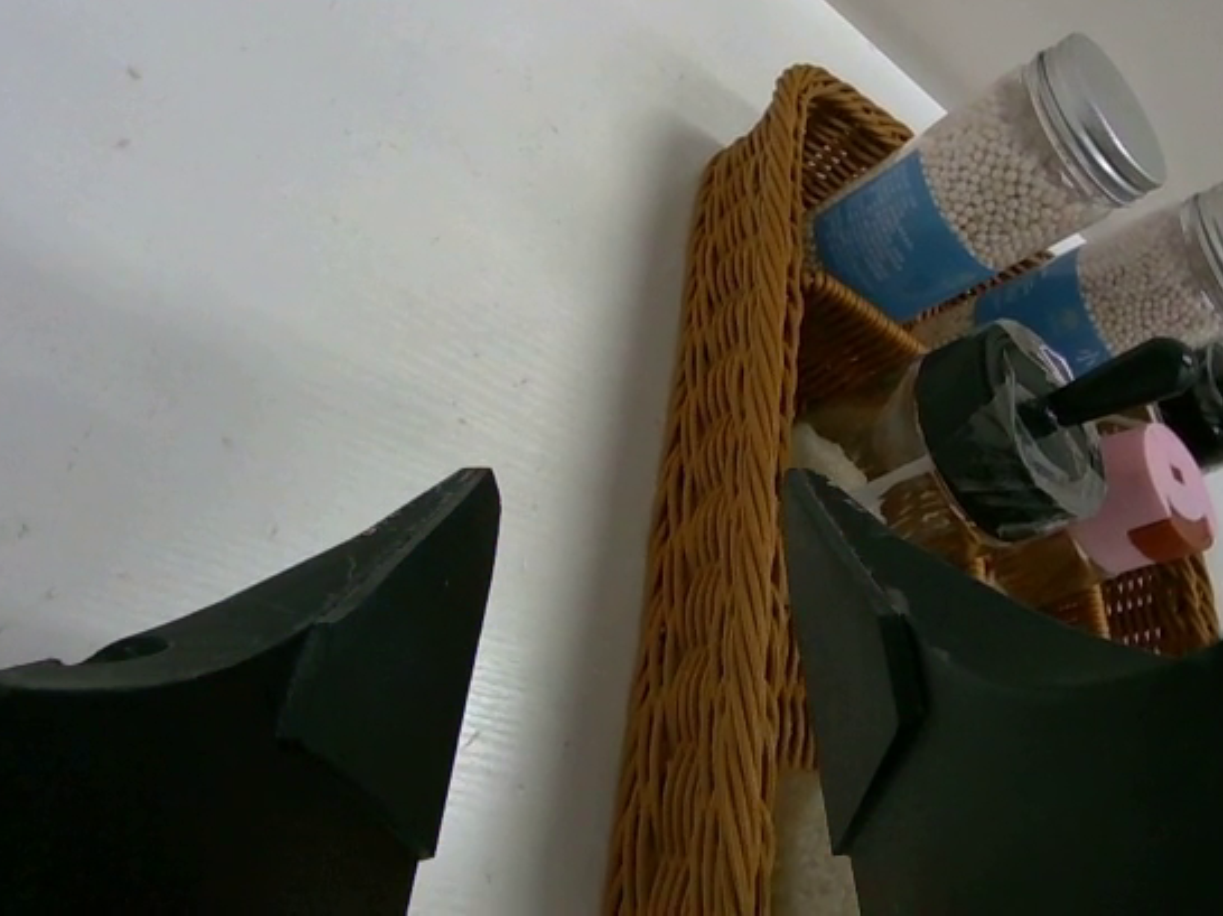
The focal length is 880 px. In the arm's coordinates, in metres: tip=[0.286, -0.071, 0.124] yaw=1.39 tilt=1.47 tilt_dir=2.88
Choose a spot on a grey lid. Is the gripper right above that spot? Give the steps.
Grey lid: pixel (1100, 126)
Where the gripper would land: (373, 636)
Error right in the image: about 0.137 m
Error up in the image: about 0.143 m
Image right, in the arm's axes = (cos(yaw), sin(yaw)) = (cos(1.39), sin(1.39)) = (0.180, 0.984)
Image up, in the arm's axes = (-sin(yaw), cos(yaw)) = (-0.984, 0.180)
Move = error right * image right + error up * image up = 0.137 * (0.180, 0.984) + 0.143 * (-0.984, 0.180) = (-0.116, 0.161) m
New position = tip + move = (0.286, -0.071) + (-0.116, 0.161) = (0.170, 0.090) m
Length of the move = sqrt((-0.116)^2 + 0.161^2) = 0.198 m
Lined up (within 0.02 m)? 0.198 >= 0.02, so no
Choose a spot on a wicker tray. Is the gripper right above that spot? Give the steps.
Wicker tray: pixel (778, 334)
Where the gripper would land: (373, 636)
Error right in the image: about 0.086 m
Error up in the image: about 0.095 m
Image right, in the arm's axes = (cos(yaw), sin(yaw)) = (cos(1.39), sin(1.39)) = (0.180, 0.984)
Image up, in the arm's axes = (-sin(yaw), cos(yaw)) = (-0.984, 0.180)
Move = error right * image right + error up * image up = 0.086 * (0.180, 0.984) + 0.095 * (-0.984, 0.180) = (-0.078, 0.102) m
New position = tip + move = (0.286, -0.071) + (-0.078, 0.102) = (0.208, 0.031) m
Length of the move = sqrt((-0.078)^2 + 0.102^2) = 0.128 m
Lined up (within 0.02 m)? 0.128 >= 0.02, so no
